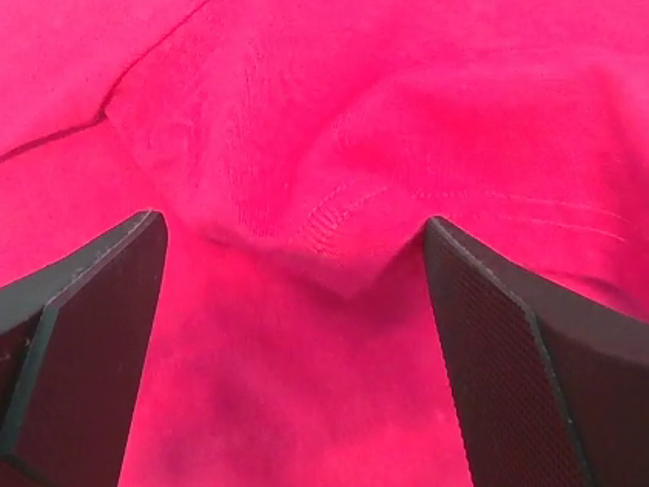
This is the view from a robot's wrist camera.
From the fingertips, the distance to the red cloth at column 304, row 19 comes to seven centimetres.
